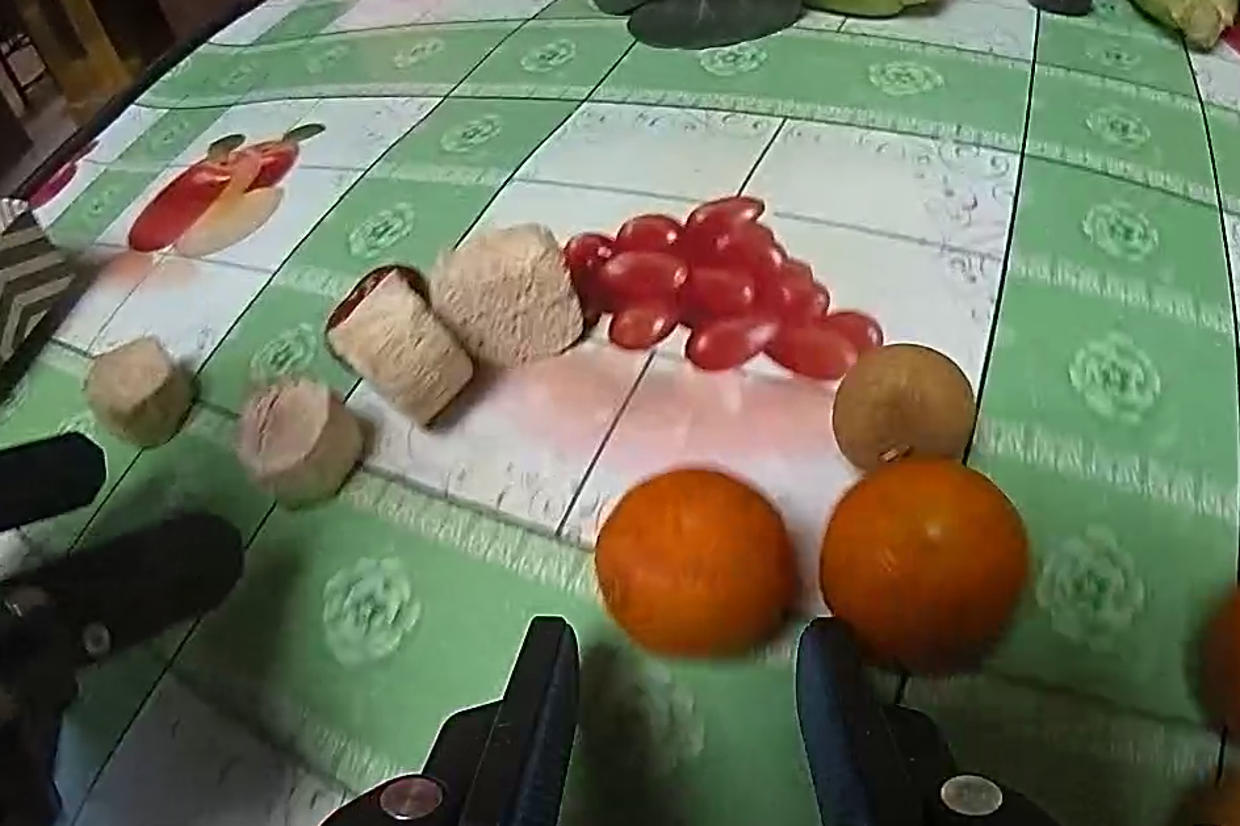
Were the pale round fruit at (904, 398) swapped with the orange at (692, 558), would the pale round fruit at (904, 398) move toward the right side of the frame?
no
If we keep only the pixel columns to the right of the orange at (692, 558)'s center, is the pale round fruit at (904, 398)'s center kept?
yes
